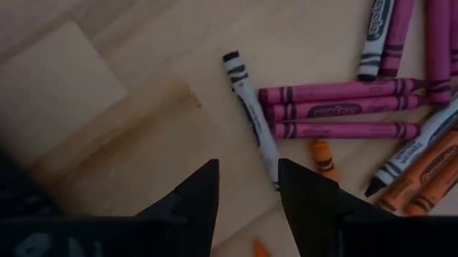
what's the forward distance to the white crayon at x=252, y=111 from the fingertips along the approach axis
1.5 cm
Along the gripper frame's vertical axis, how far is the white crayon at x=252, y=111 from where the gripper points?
up 2.5 cm
